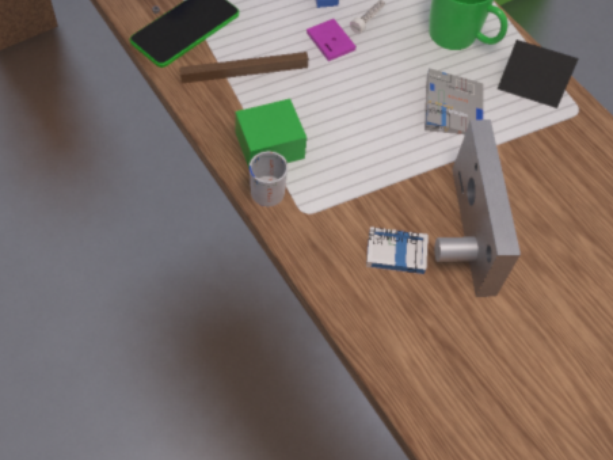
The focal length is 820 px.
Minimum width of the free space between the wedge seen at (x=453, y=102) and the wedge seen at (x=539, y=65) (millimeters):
19
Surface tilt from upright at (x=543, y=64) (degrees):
37
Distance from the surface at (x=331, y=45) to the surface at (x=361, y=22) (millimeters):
55
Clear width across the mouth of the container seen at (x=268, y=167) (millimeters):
43
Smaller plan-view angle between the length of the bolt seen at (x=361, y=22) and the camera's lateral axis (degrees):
52
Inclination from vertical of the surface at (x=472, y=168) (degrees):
1
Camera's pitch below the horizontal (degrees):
58
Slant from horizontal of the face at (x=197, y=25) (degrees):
0
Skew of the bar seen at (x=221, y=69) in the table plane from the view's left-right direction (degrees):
11
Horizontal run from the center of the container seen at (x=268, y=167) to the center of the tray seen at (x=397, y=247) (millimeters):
180
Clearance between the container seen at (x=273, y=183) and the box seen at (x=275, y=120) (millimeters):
12
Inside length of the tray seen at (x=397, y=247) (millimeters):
60
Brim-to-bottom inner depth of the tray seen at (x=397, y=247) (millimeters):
8
